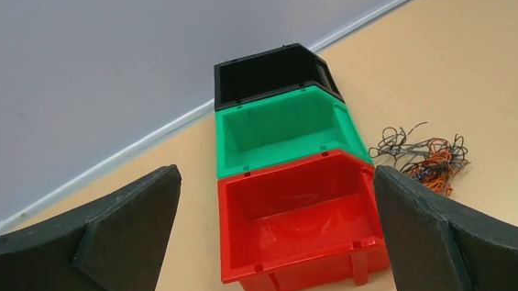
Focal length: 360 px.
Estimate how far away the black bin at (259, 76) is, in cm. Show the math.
Physical size ≈ 18.7 cm
Edge pixels: (214, 80), (329, 71)
Size in pixels = √((329 - 214)² + (80 - 71)²) = 115 px
Depth = focal length · physical size / size in pixels = 360 · 18.7 / 115 = 58.5 cm
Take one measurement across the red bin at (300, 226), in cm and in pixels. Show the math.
Physical size ≈ 12.6 cm
Edge pixels: (283, 165), (312, 285)
Size in pixels = √((312 - 283)² + (285 - 165)²) = 123 px
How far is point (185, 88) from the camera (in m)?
0.60
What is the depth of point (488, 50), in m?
0.59
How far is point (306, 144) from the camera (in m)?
0.52
